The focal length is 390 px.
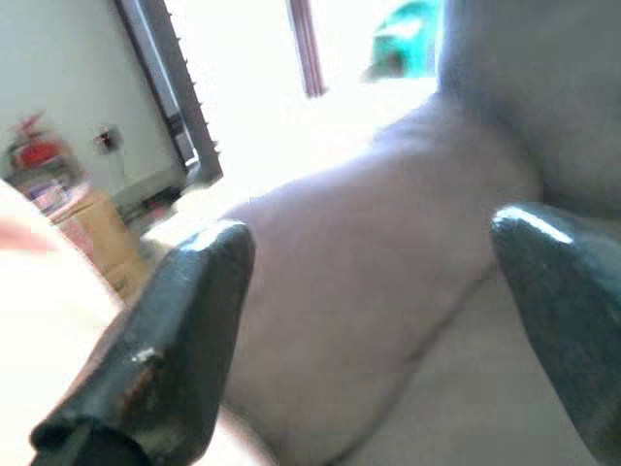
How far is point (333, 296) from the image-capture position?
370 mm

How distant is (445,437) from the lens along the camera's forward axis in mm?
323

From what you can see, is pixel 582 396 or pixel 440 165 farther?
pixel 440 165

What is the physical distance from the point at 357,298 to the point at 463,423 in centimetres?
13.8

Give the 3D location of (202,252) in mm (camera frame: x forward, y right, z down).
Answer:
(74, -20, 5)

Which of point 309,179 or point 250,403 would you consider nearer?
point 250,403

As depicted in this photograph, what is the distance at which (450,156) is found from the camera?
55.0cm

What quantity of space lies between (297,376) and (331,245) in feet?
0.431

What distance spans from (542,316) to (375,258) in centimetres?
33.2

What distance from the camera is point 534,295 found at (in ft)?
0.277

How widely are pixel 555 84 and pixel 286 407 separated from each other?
50.8cm

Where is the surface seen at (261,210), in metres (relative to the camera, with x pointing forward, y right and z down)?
(0.415, -0.050, -0.017)

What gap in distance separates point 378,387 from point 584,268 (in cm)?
33.8

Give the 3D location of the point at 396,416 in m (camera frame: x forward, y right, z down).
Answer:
(0.348, 0.079, 0.170)

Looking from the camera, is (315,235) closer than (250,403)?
No

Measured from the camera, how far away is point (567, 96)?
0.501 meters

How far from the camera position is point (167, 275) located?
6.7 centimetres

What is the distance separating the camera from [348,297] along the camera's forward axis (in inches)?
14.89

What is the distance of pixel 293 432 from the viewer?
324 millimetres

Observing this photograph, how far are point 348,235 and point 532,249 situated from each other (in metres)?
0.328

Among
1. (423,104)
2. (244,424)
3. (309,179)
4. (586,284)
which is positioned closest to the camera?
(586,284)

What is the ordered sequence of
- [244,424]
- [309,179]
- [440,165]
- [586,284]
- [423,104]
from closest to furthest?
1. [586,284]
2. [244,424]
3. [309,179]
4. [440,165]
5. [423,104]

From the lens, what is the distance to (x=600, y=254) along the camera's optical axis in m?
0.066
